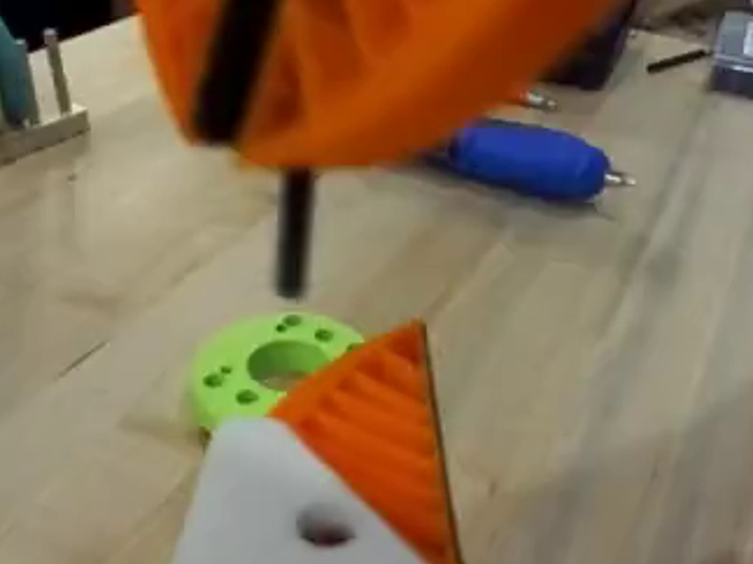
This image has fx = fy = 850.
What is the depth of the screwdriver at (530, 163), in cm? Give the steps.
Physical size ≈ 4.8 cm
Opposite edges: (523, 194), (540, 126)
Size in pixels = √((540 − 523)² + (194 − 126)²) = 70 px
Distance from the camera = focal length × physical size ÷ size in pixels = 850 × 4.8 ÷ 70 = 58.3 cm
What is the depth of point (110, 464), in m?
0.367
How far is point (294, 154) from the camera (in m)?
0.100
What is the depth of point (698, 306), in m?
0.510
